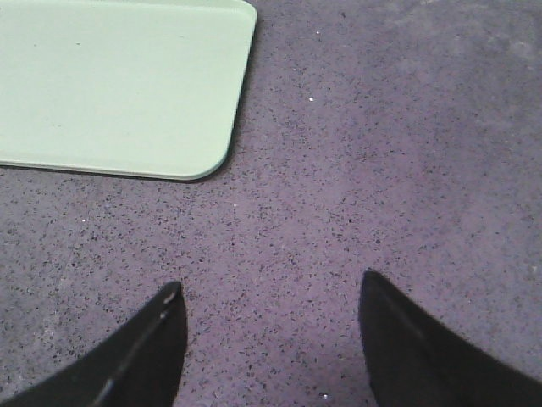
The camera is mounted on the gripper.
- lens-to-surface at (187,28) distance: 19 inches.
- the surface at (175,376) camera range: 4 inches.
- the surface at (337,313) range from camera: 12 inches.
